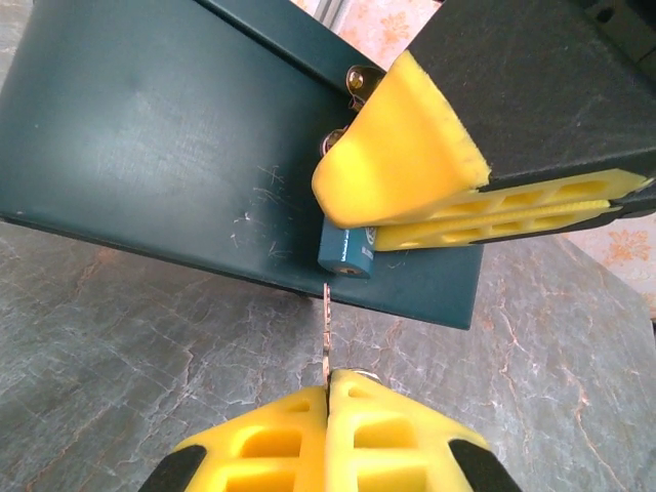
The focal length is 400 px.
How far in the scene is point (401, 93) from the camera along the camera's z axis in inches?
3.36

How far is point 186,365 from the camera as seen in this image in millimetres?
193

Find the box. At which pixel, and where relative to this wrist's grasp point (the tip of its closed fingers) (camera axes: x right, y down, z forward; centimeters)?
(164, 133), offset (-3.9, -6.2, 0.2)

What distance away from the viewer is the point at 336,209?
10.0 centimetres

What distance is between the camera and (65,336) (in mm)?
177

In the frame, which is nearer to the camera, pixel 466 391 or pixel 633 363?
pixel 466 391

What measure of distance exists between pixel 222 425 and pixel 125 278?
166mm

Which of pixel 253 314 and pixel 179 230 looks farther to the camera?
pixel 253 314

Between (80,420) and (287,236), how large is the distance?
11.9cm

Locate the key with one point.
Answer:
(326,328)

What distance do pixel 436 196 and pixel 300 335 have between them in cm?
17.2

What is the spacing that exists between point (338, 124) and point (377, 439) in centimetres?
9.1

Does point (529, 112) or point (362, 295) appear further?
point (362, 295)

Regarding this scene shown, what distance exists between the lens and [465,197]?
8.0 centimetres

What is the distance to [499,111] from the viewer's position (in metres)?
0.075

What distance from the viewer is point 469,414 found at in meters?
0.252

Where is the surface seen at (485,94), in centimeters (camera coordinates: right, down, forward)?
(3.1, -2.9, 7.7)

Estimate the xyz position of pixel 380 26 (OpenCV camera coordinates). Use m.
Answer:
(0.101, -0.386, 0.700)

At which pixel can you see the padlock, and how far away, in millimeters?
(344, 254), 102 millimeters

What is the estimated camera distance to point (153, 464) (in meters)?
0.157
